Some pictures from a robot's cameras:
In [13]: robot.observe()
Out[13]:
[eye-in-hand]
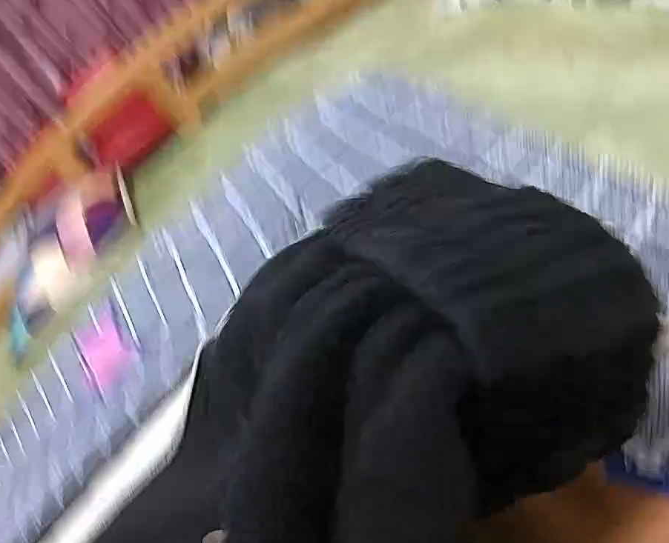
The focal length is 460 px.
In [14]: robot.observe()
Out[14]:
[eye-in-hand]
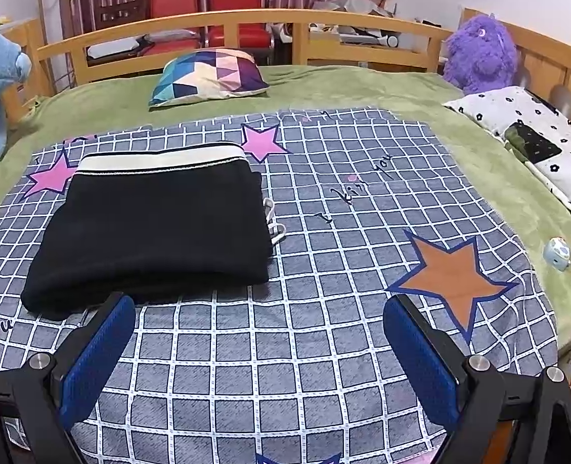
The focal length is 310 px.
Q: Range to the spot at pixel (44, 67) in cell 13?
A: 181.7 cm
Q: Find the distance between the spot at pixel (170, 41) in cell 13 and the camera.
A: 90.3 cm
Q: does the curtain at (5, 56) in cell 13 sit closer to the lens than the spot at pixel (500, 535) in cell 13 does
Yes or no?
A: No
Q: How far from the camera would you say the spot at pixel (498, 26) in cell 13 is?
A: 52.0 cm
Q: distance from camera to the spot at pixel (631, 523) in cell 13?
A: 10.8 cm
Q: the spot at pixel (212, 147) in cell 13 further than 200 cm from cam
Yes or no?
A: No
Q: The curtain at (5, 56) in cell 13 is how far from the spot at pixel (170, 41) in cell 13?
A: 164.0 cm
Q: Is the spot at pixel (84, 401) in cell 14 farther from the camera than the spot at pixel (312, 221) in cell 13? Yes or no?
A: No
